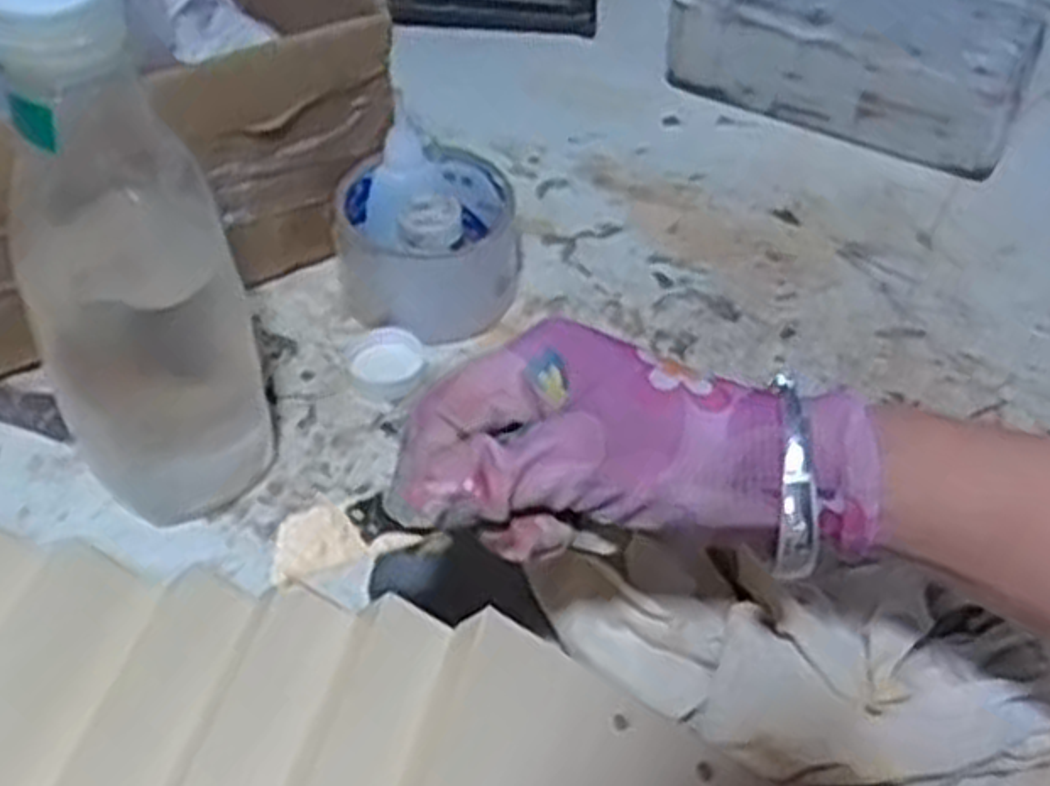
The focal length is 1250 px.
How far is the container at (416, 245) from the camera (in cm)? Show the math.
Endpoints: (427, 137), (427, 346)
True span ≈ 10.1 cm
Apparent span = 346 - 137 = 209 px
Depth = focal length * true span / apparent span = 1250 * 10.1 / 209 = 60.4 cm
